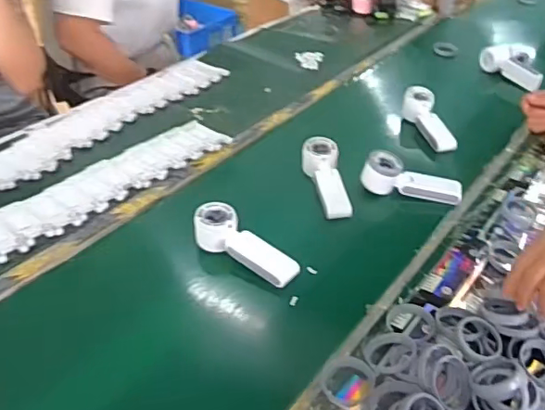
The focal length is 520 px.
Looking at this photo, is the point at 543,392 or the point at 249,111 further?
the point at 249,111

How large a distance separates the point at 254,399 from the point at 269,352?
0.07 metres

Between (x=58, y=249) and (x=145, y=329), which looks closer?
(x=145, y=329)

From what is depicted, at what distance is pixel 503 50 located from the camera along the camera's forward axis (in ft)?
3.99

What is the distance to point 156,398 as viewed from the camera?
0.69 m

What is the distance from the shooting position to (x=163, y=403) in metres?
0.70

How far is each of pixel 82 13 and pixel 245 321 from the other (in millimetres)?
795

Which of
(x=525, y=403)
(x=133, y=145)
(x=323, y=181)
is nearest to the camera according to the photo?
(x=525, y=403)

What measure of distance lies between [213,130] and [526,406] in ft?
2.34

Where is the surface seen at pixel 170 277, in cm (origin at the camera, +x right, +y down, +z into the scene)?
(-14.2, 10.4, 74.9)

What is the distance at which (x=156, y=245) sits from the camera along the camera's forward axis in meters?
0.79

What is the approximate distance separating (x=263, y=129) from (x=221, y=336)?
44.2cm

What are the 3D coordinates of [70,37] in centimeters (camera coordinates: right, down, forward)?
(-43.3, -36.0, 123.3)

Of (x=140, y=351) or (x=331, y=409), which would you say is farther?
(x=140, y=351)

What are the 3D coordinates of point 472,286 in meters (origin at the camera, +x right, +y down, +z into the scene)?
(0.270, 0.109, 0.677)

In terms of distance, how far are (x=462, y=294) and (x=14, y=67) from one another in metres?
0.96

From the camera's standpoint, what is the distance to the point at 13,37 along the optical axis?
1.10 m

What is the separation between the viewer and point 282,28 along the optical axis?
1438 mm

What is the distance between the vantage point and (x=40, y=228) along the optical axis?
0.80 metres

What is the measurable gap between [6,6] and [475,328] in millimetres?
1020

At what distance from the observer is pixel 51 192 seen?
0.88 metres

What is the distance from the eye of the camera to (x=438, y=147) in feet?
3.17

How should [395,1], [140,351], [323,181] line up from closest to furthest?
[140,351] → [323,181] → [395,1]
